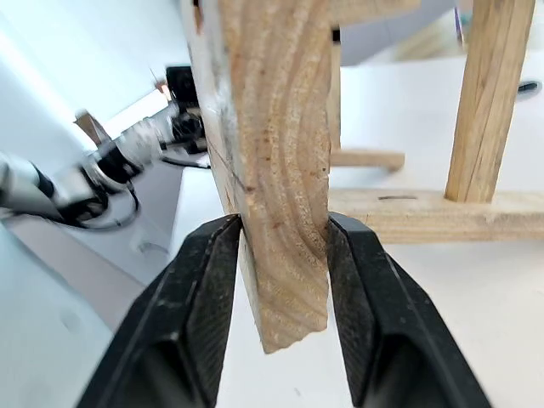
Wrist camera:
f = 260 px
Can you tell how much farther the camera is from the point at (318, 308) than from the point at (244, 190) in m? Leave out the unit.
0.026
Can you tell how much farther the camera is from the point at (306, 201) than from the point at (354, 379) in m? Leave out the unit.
0.024
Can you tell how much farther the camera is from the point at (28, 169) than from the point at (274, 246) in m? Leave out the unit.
0.230
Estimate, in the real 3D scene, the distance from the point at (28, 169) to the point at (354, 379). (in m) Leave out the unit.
0.431
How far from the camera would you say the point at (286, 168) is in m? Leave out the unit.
0.084
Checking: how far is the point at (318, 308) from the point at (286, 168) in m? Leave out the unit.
0.064
